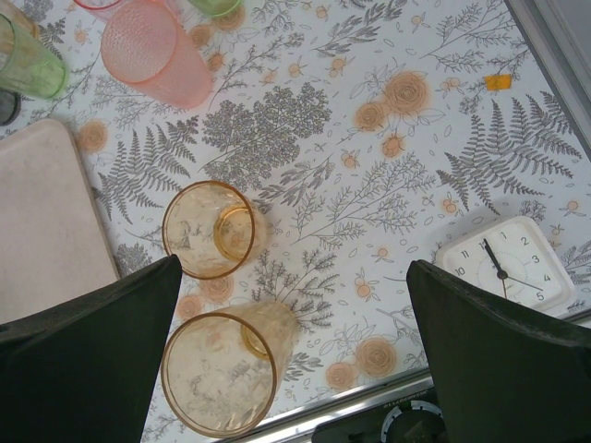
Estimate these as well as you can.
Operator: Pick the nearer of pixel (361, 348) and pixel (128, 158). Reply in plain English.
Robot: Between pixel (361, 348) and pixel (128, 158), the lens is nearest to pixel (361, 348).
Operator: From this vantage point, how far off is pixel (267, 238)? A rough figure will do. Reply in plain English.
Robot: Pixel (267, 238) is at a depth of 39cm.
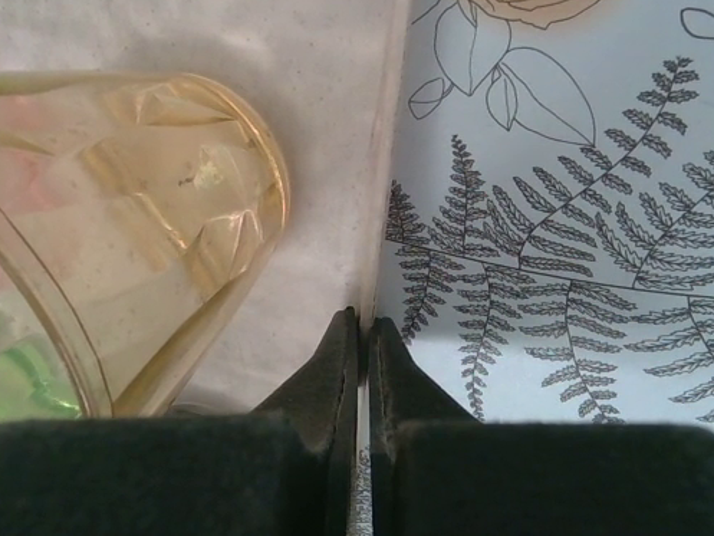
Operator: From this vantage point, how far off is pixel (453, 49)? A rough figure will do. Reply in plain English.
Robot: Pixel (453, 49) is at a depth of 11cm.
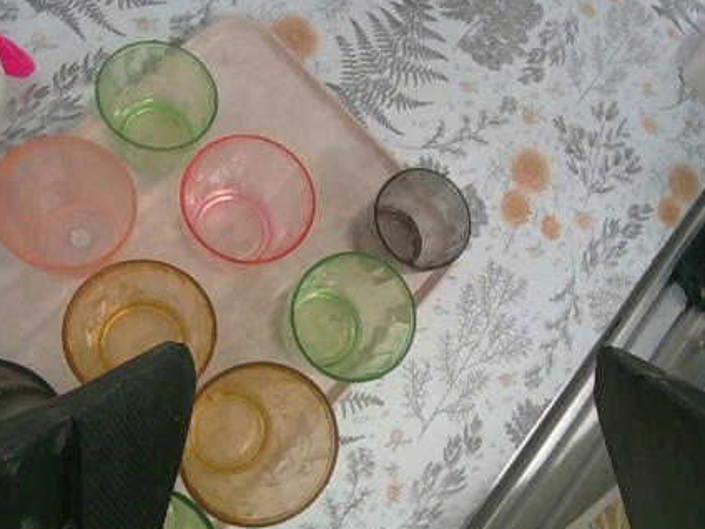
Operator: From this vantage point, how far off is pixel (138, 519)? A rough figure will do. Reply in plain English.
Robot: Pixel (138, 519) is at a depth of 12cm.
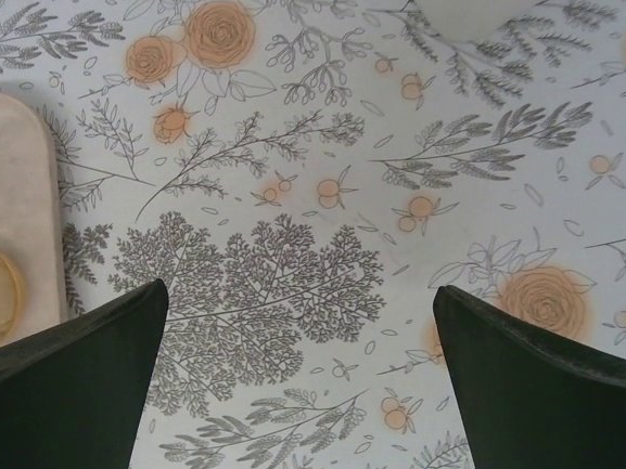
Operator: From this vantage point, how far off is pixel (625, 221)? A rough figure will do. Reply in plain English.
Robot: Pixel (625, 221) is at a depth of 21cm.
